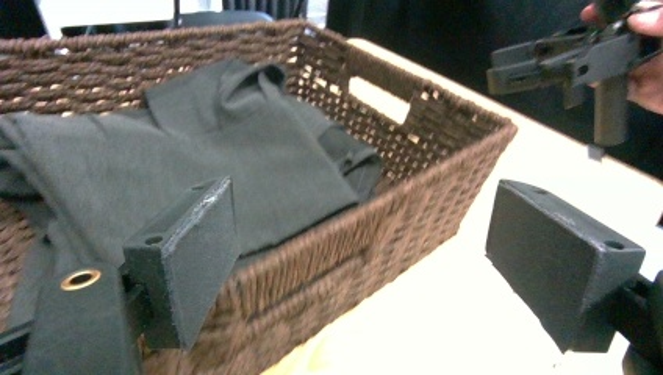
* **camera-to-point at (499, 228) distance:** 9.3 centimeters.
* **distance from camera to the point at (288, 307):** 17.2 centimeters.
* **range the point at (313, 177) to the point at (14, 171):** 20.3 centimeters.
* **camera depth of the point at (14, 171):** 22.5 centimeters.
* **the point at (97, 47) distance from lens:** 26.9 centimeters.
* **depth gap the point at (313, 177) vs the point at (180, 297):** 20.6 centimeters.
* **the point at (451, 127) observed depth:** 28.6 centimeters.
* **range the point at (499, 228) to the point at (180, 297):** 8.1 centimeters.
